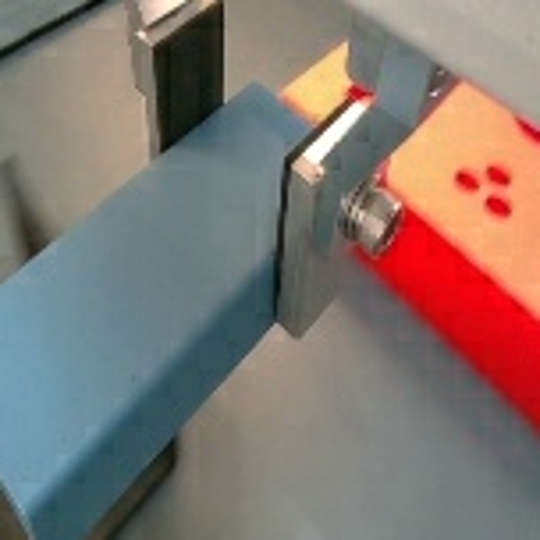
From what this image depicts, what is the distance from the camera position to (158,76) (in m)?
0.144

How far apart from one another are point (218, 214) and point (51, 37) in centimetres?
37.1

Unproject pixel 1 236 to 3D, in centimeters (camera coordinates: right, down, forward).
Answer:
(-16.7, -1.6, 33.4)

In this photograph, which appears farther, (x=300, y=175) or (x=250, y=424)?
(x=250, y=424)

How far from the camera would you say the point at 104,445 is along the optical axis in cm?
10.8

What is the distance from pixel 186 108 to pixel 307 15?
1.220 feet

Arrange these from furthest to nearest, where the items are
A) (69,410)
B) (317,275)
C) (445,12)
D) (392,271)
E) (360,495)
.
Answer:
(392,271)
(360,495)
(317,275)
(69,410)
(445,12)

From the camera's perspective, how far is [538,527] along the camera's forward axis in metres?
0.282

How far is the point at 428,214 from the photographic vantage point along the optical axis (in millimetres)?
313

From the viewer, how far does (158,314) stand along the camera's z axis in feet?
0.397

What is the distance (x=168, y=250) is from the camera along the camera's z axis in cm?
13.1

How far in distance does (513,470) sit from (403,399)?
0.062 meters

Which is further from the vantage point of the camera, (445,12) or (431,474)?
(431,474)

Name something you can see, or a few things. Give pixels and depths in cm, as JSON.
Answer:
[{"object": "board", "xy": [524, 236], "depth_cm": 31.4}]

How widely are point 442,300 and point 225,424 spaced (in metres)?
0.135

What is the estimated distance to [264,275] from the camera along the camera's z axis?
13.4 cm

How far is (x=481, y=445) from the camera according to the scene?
0.991 ft

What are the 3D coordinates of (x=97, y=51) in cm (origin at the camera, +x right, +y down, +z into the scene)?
(-13.7, -12.9, 44.1)
